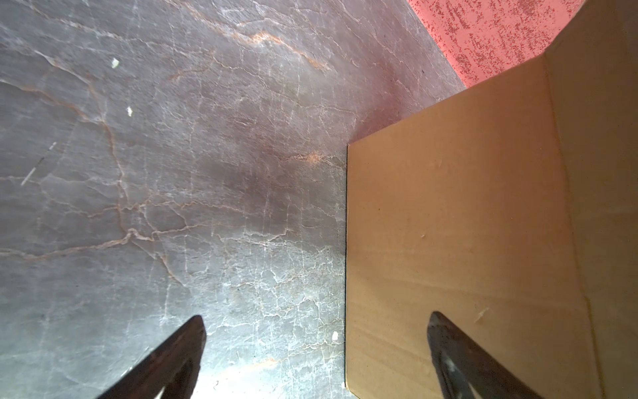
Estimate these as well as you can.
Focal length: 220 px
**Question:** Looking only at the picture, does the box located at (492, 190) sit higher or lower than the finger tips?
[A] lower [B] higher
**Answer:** B

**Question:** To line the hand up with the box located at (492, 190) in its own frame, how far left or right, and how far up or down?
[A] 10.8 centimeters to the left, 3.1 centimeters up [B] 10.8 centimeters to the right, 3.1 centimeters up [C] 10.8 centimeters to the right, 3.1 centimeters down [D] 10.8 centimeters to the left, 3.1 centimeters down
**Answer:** B

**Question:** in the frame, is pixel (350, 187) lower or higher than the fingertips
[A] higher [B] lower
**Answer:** A

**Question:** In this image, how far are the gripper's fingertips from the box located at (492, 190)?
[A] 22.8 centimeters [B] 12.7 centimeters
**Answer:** B

